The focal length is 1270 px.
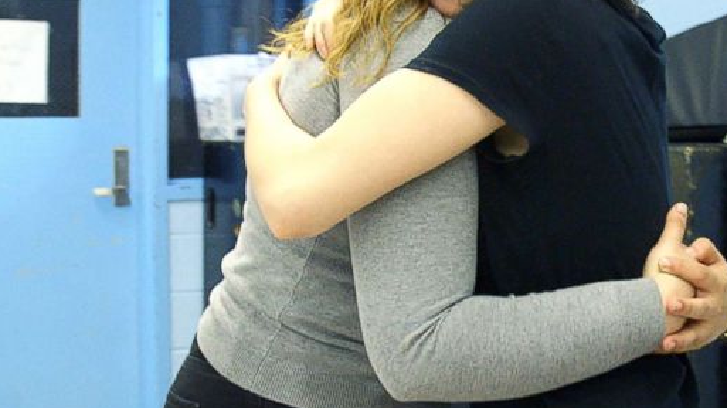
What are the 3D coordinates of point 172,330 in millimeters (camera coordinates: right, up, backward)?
(-649, -432, -4427)

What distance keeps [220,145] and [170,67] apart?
0.32 meters

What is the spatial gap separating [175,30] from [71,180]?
61 cm

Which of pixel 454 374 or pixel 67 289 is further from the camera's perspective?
pixel 67 289

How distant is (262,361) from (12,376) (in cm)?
342

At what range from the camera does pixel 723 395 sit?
2.32 metres

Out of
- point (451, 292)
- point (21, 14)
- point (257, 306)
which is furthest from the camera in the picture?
point (21, 14)

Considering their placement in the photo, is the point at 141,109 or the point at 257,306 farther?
the point at 141,109

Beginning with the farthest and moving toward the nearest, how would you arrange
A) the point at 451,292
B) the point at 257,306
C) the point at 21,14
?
the point at 21,14, the point at 257,306, the point at 451,292

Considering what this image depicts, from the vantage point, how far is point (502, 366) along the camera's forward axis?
3.06ft

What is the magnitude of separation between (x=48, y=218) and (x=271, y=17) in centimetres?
103

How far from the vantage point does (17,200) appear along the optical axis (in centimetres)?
427

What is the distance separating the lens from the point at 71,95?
431 centimetres

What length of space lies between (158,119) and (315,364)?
332cm

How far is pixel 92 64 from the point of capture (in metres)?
4.32

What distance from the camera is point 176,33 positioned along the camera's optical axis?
440cm

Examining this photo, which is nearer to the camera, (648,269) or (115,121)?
(648,269)

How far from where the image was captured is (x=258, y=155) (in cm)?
106

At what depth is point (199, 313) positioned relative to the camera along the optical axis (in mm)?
4402

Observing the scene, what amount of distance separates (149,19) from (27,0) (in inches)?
15.3

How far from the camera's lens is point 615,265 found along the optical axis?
99 centimetres

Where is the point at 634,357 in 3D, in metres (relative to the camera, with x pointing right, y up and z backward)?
(0.20, -0.12, -0.95)

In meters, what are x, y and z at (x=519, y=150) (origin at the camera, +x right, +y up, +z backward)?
(0.12, 0.04, -0.96)
